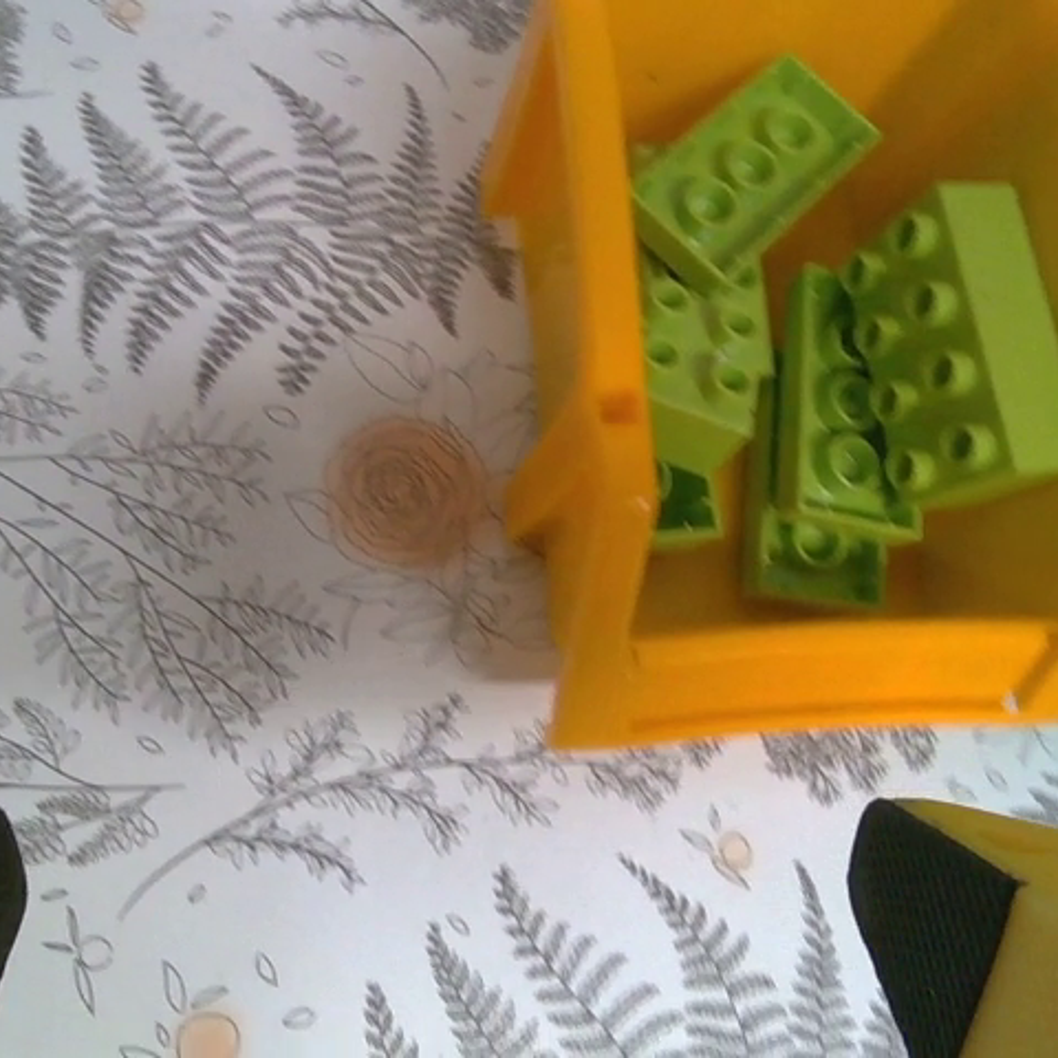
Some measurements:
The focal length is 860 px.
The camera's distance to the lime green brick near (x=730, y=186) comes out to 20.4 cm.
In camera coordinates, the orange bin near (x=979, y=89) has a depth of 19.7 cm.
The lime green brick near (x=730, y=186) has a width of 3.3 cm.
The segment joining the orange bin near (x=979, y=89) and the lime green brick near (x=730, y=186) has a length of 6.0 cm.
